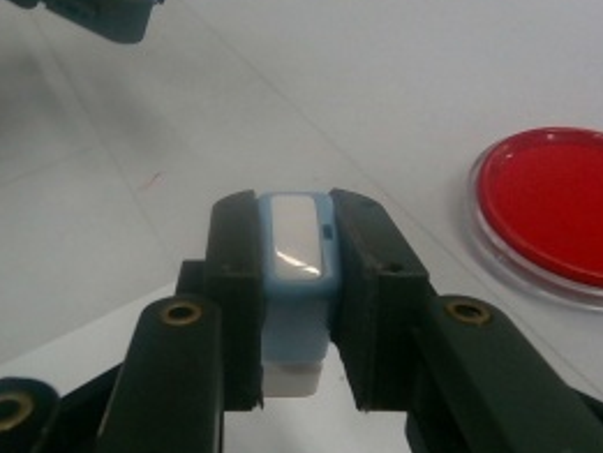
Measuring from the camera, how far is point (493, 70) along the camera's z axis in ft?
0.88

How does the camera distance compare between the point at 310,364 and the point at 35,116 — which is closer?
the point at 310,364

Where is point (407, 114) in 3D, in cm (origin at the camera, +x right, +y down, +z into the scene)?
(5.1, -5.5, 24.9)

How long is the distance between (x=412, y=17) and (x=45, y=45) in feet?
0.76

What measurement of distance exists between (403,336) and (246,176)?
0.520ft

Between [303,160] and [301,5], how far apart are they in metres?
0.14

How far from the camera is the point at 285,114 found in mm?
253

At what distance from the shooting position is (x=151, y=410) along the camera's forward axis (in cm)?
5.2

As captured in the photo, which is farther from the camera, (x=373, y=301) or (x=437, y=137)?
(x=437, y=137)

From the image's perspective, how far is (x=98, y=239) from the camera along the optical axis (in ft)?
0.67

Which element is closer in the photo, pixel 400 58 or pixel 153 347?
pixel 153 347

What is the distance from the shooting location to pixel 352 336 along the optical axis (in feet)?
0.28

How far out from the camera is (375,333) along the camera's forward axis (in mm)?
77

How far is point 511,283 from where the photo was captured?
0.621ft

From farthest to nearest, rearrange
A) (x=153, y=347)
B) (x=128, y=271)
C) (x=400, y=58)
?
(x=400, y=58)
(x=128, y=271)
(x=153, y=347)

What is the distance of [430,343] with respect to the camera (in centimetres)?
7.2

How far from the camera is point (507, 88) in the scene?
0.850 ft

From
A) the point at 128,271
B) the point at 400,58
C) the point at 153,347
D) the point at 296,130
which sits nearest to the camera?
the point at 153,347

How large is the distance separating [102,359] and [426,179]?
14.9 cm

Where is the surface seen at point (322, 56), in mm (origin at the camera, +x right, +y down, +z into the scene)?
(11, -96, 283)

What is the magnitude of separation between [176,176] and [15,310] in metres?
0.09

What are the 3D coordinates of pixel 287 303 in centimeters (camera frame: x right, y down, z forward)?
(-0.3, 1.3, 8.7)

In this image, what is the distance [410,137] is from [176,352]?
0.20 meters
